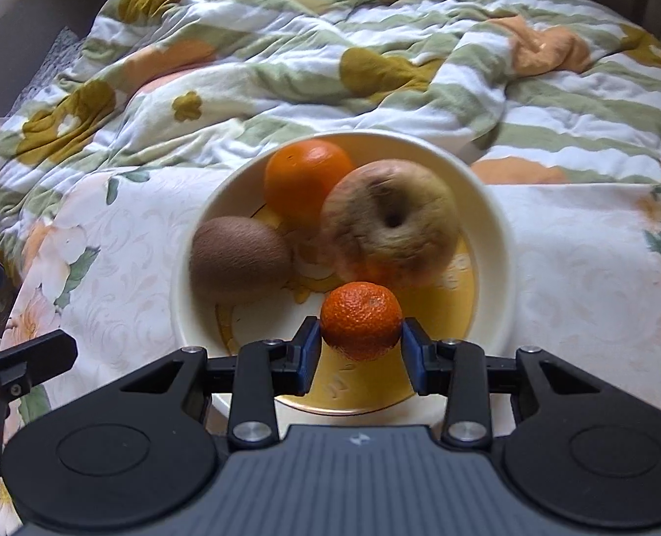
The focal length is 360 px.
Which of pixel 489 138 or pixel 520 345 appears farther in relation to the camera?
pixel 489 138

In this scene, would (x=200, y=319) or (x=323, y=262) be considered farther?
(x=323, y=262)

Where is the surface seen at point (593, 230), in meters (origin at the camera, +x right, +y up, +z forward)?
(0.181, 0.023, 0.205)

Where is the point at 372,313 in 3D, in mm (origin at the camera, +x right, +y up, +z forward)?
(15, -17, 132)

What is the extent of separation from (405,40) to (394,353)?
2.196 ft

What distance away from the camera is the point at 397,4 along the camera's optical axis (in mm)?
712

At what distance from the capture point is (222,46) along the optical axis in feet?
2.220

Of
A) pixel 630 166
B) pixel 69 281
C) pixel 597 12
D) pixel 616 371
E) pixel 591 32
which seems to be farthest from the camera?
pixel 597 12

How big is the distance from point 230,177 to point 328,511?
22.3 centimetres

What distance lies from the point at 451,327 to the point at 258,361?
13.1 centimetres

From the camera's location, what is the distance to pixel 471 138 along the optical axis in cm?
44.4

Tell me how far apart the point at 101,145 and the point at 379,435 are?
88.8cm

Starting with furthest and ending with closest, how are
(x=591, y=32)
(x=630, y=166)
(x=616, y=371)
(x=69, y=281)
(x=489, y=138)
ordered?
1. (x=591, y=32)
2. (x=489, y=138)
3. (x=630, y=166)
4. (x=69, y=281)
5. (x=616, y=371)

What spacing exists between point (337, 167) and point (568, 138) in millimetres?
456

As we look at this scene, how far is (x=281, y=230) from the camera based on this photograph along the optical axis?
0.727ft

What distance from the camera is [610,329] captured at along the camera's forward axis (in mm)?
174

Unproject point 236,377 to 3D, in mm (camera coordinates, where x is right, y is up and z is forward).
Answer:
(-22, -26, 82)

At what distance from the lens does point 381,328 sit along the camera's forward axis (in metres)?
0.131

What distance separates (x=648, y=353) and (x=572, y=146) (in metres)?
0.385

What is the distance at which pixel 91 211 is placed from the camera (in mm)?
307

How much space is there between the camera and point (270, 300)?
0.222 meters

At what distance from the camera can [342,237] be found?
0.551 ft

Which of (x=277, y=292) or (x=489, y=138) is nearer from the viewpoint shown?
(x=277, y=292)
